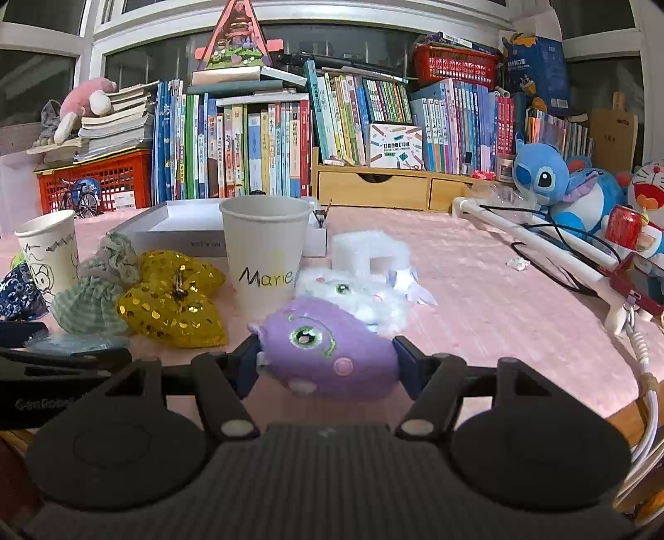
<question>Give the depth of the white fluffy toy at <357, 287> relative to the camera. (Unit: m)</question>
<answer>The white fluffy toy at <357, 287> sits about 0.219 meters away.</answer>
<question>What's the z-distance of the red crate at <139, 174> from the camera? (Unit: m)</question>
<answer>Roughly 0.563 meters from the viewpoint.</answer>
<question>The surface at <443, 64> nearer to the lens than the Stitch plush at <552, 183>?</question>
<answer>no</answer>
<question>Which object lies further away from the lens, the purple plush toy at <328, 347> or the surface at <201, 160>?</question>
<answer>The surface at <201, 160> is more distant.</answer>
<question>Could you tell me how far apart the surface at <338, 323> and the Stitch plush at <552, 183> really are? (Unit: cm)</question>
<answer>About 58.0 centimeters, straight-line.</answer>
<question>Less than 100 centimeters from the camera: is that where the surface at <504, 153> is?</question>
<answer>yes</answer>
